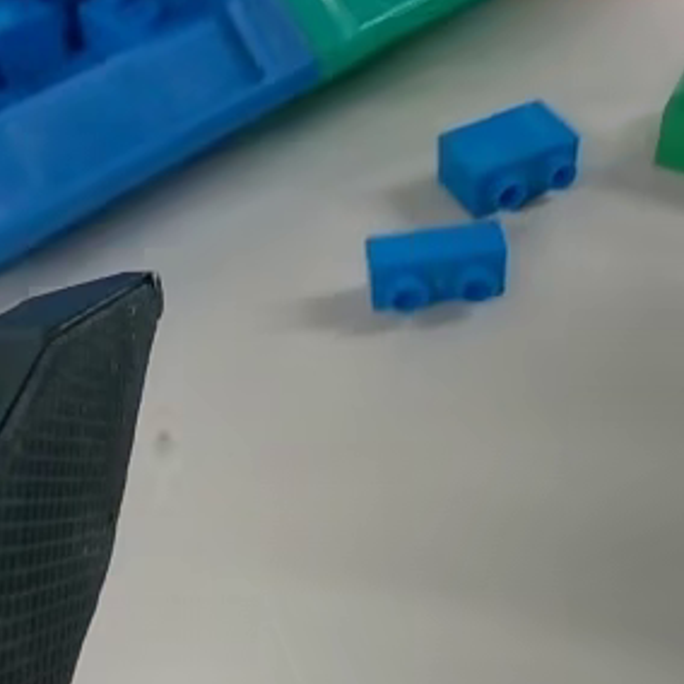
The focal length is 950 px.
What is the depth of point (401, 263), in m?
0.213
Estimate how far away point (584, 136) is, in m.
0.267
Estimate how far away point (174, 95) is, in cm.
22.4
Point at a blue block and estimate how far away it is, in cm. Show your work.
Position in the image: (497, 162)
Edges: (443, 184), (577, 135)
Span in the image = sqrt((577 - 443)**2 + (184 - 135)**2) = 143 px
Actual span ~ 3.6 cm
Distance = focal length * actual span / span in the image = 950 * 3.6 / 143 = 23.9 cm
